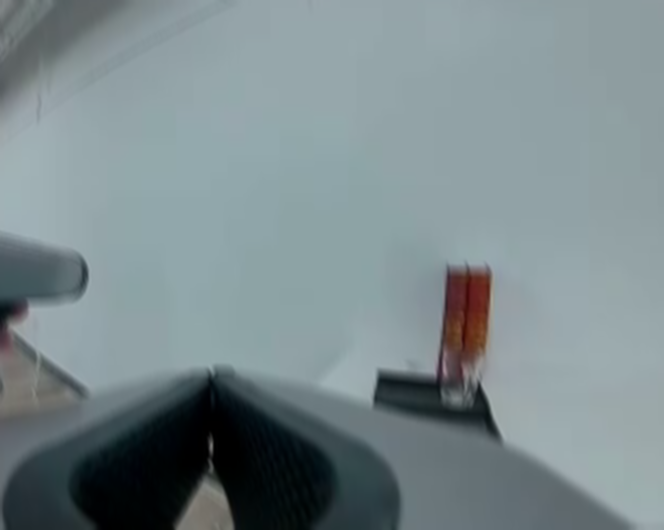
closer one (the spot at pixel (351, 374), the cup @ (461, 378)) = the cup @ (461, 378)
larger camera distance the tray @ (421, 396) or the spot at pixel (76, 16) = the spot at pixel (76, 16)
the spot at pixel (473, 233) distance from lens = 91.9 cm
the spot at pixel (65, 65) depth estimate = 152.4 cm
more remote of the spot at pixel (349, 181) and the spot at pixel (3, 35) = the spot at pixel (3, 35)
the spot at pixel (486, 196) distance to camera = 89.7 cm
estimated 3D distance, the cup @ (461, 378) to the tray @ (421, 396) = 8.5 cm
